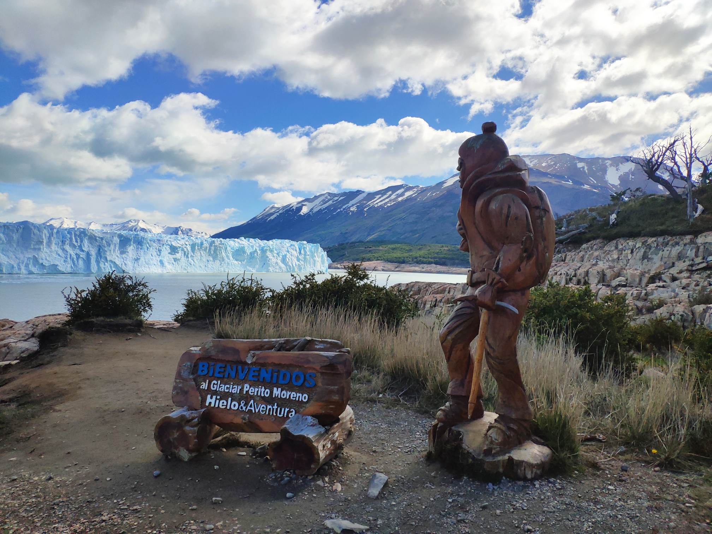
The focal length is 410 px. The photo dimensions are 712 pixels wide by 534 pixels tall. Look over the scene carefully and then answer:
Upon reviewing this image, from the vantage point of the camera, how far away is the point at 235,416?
12.2 ft

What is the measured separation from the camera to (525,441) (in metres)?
3.27

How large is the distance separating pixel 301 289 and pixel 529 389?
23.1 feet

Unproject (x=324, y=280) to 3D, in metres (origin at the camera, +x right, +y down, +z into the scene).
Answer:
(-0.85, 0.36, 11.09)

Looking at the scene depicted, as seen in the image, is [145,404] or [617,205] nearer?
[145,404]

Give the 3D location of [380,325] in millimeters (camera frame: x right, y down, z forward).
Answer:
(545, 1297, 9164)

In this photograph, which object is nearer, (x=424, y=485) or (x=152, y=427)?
(x=424, y=485)

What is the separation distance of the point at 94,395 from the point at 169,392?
3.09 ft

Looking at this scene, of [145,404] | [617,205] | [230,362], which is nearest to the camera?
[230,362]

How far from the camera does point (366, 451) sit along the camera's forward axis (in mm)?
3955

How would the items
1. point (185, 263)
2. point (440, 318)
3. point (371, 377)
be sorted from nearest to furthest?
point (371, 377) < point (440, 318) < point (185, 263)

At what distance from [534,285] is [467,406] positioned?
1.18m

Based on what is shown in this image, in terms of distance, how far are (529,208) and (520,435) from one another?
1.77 meters

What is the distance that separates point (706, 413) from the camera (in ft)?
12.0

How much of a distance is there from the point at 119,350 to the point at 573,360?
8016mm

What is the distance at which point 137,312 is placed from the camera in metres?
10.8

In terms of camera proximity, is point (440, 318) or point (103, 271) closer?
point (440, 318)

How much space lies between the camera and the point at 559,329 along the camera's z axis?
7.38 meters

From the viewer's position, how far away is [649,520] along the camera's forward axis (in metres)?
2.57

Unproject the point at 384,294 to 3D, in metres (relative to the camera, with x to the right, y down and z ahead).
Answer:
(0.69, 0.67, 10.09)

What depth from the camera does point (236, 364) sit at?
383 cm

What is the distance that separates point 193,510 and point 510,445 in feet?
7.67

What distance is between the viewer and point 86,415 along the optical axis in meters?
4.85
